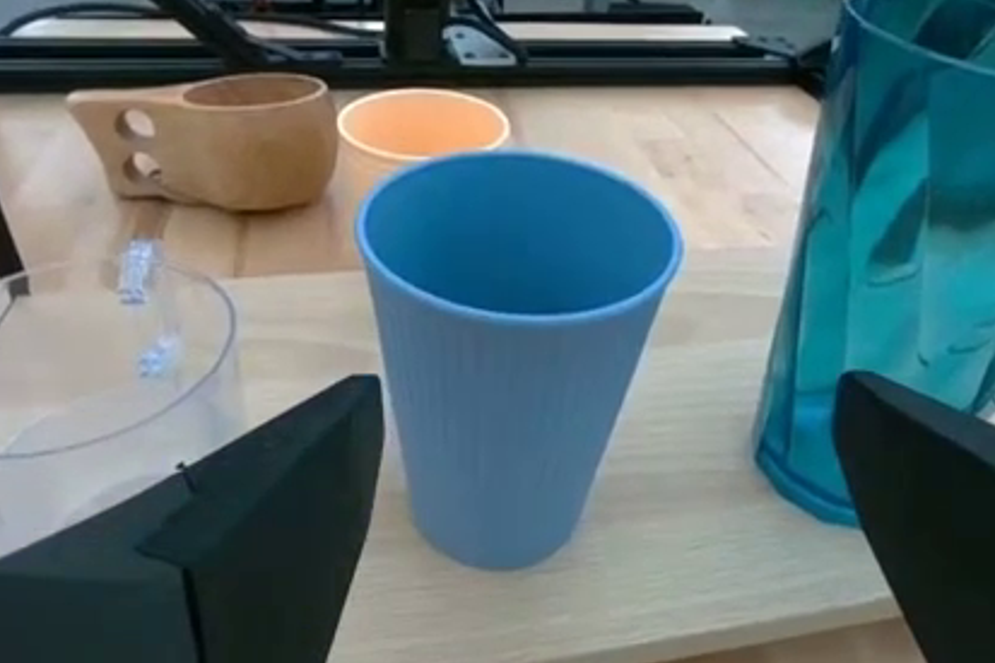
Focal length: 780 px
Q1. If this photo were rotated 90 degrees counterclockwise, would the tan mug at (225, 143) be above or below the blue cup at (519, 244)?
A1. below

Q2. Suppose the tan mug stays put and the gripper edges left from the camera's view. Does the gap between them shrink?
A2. yes

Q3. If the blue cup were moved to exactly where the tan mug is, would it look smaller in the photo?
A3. yes

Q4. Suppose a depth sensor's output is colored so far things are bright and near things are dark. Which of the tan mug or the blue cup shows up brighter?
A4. the tan mug

